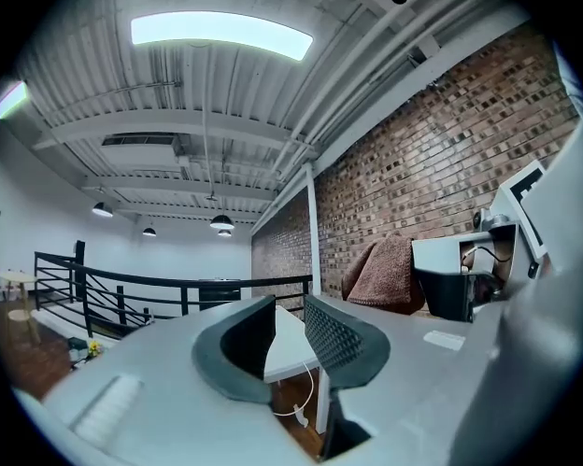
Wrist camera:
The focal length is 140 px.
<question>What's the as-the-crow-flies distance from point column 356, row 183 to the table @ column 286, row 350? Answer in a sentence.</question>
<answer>Taking depth into account, point column 356, row 183 and the table @ column 286, row 350 are 1.48 m apart.</answer>
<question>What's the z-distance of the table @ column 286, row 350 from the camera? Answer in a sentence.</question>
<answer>Looking through the camera, the table @ column 286, row 350 is about 0.57 m away.</answer>
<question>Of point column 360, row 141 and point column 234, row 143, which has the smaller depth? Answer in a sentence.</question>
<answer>Of point column 360, row 141 and point column 234, row 143, the one in front from the camera's view is point column 360, row 141.</answer>
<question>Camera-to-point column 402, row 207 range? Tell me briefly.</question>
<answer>The scene depth at point column 402, row 207 is 0.91 m.</answer>
